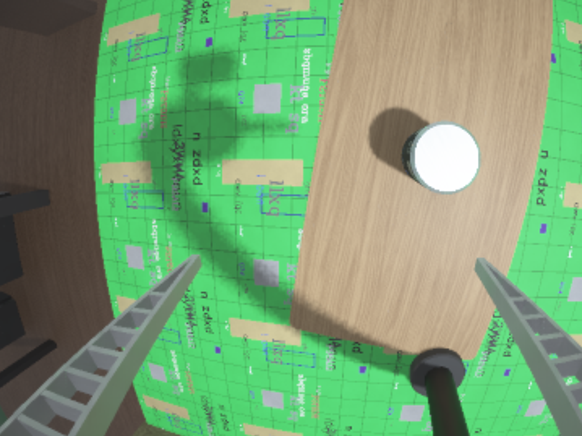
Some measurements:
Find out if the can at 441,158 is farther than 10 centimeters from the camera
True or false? true
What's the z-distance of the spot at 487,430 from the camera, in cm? Somewhere near 45.1 centimeters.
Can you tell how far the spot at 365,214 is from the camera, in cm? It's 43.1 centimeters away.
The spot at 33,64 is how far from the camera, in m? About 1.422 meters from the camera.
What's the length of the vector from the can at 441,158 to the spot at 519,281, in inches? Straight line: 10.3 inches.
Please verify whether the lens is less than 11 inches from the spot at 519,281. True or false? false
